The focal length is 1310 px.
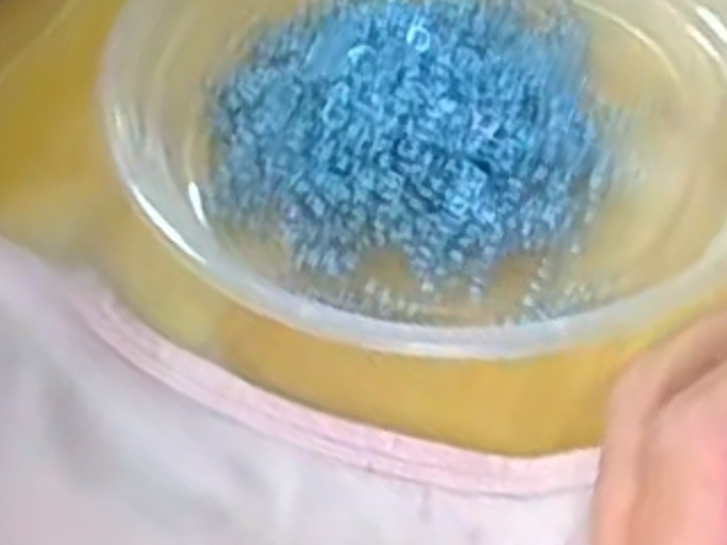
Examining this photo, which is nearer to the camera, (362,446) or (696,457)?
(696,457)

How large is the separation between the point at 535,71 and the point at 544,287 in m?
0.074

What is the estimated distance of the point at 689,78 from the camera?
0.403 meters

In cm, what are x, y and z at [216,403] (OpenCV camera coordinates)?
(-3.8, 3.4, 35.1)

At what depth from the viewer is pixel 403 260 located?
1.211 ft

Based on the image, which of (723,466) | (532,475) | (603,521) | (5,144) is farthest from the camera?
(5,144)

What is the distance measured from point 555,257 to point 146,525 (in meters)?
0.130

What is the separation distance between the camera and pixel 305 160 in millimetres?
385

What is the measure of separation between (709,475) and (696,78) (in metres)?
0.257

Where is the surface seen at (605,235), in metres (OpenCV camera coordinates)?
(0.069, -0.011, 0.370)

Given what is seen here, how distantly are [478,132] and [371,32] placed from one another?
0.167 feet

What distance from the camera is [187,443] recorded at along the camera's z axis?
1.134ft

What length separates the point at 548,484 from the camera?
326mm

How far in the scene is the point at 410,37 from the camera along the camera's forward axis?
38.9 centimetres

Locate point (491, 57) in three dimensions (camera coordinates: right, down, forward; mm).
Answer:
(38, -64, 388)

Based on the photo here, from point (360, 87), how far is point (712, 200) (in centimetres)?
10.9

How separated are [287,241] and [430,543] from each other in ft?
0.334

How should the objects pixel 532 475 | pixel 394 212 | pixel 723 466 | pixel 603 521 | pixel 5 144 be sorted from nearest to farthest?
pixel 723 466, pixel 603 521, pixel 532 475, pixel 394 212, pixel 5 144

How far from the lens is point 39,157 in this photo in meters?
0.436

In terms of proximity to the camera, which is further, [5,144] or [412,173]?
[5,144]

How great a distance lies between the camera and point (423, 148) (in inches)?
14.70

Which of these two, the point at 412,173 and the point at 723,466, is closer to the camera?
the point at 723,466

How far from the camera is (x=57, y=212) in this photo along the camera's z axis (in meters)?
0.419
